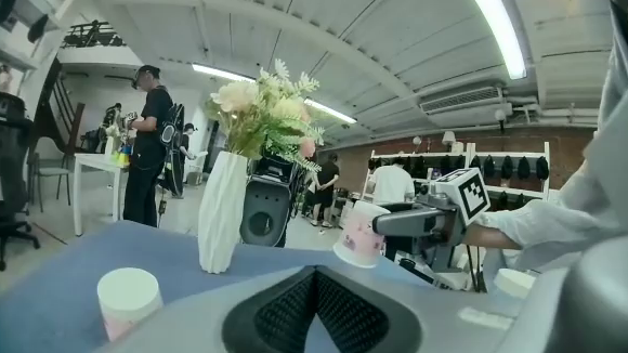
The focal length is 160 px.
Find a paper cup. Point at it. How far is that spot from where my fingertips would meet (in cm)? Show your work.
Where the fingertips would meet: at (323, 262), depth ≈ 11.0 cm
Paper cup: at (357, 247), depth ≈ 21.6 cm
Ahead = object depth - fingertip depth = 21.6 - 11.0 = 10.6 cm
Right of the fingertips ≈ 5.6 cm
Down from the fingertips ≈ 3.1 cm
Straight-line distance = √(ahead² + right² + down²) = √(10.6² + 5.6² + 3.1²) = 12.4 cm
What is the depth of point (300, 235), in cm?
288.0
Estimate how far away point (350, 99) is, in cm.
321.0
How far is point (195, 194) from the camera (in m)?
3.568
